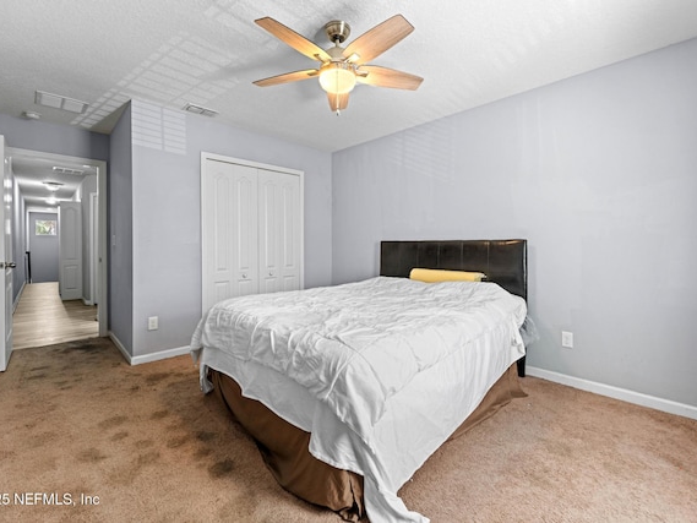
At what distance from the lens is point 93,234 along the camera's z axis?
6.26 metres

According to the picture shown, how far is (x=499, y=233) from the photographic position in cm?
315

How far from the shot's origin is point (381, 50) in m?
1.97

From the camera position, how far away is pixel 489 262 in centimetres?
310

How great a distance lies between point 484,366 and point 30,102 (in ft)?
14.6

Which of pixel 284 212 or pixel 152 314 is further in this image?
pixel 284 212

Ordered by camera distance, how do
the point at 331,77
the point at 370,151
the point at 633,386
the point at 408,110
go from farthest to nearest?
the point at 370,151 → the point at 408,110 → the point at 633,386 → the point at 331,77

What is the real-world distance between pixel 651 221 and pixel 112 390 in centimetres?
416

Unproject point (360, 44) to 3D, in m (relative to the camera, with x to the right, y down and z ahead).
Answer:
(0.07, -1.19, 1.91)

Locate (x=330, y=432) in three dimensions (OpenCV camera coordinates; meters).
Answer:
(-0.07, 0.68, 1.39)

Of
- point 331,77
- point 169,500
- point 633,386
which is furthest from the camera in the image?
point 633,386

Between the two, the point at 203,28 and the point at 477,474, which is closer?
the point at 477,474

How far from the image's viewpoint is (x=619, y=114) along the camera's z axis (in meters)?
2.50

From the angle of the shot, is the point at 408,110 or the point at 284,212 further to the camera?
the point at 284,212

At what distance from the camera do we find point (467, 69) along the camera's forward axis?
8.59 feet

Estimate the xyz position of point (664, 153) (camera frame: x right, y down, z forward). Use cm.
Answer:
(214, -73, 231)

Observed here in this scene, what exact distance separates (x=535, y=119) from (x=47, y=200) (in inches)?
451

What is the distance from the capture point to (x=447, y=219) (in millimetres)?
3547

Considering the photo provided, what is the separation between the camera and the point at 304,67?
2637 millimetres

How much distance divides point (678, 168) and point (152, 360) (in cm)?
454

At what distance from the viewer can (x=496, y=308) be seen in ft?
7.78

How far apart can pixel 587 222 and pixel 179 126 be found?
3.81 metres

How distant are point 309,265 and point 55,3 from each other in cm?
336
